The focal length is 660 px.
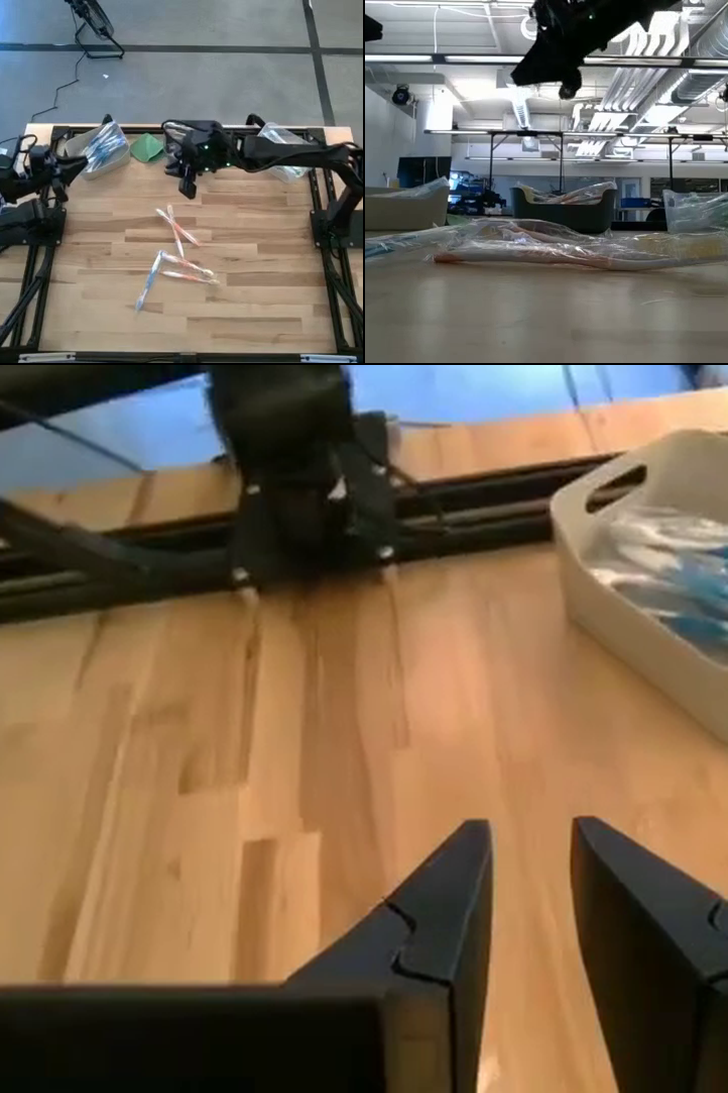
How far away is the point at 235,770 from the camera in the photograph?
417 millimetres

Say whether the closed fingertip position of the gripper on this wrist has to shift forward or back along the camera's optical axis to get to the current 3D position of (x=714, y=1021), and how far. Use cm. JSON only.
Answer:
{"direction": "back", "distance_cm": 5.4}

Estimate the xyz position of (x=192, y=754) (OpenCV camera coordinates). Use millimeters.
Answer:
(-104, 16, 432)

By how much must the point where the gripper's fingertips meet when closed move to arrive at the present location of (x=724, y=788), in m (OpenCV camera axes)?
(0.172, 0.014, 0.231)

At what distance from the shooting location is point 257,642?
18.98 inches

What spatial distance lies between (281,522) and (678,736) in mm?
315

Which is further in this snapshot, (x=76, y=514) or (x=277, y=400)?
(x=76, y=514)

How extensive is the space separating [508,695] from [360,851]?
0.135 metres

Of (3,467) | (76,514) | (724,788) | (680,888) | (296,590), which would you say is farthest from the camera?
(3,467)

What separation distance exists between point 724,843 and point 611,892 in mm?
293

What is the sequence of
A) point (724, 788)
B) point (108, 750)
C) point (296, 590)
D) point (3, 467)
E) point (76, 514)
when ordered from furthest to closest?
point (3, 467)
point (76, 514)
point (296, 590)
point (108, 750)
point (724, 788)

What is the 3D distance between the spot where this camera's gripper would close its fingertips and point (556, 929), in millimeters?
233

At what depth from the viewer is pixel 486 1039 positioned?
0.292 m

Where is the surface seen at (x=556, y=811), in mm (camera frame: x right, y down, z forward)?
(108, 46, 352)

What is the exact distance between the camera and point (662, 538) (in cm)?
39.1

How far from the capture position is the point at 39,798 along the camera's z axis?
0.435m

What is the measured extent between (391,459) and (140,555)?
0.231m

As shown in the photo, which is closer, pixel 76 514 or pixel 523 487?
pixel 523 487

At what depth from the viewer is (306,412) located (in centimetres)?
42.5

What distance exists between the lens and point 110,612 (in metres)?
0.534

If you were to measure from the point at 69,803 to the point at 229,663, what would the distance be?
5.18 inches

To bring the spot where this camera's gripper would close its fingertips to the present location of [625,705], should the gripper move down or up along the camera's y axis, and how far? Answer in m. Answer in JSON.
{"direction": "up", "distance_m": 0.033}

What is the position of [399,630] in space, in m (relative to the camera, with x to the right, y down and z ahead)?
(0.027, -0.069, 0.461)

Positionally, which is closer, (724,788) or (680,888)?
(680,888)

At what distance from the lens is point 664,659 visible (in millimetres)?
359

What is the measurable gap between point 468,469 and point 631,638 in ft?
0.852

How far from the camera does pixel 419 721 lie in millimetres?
410
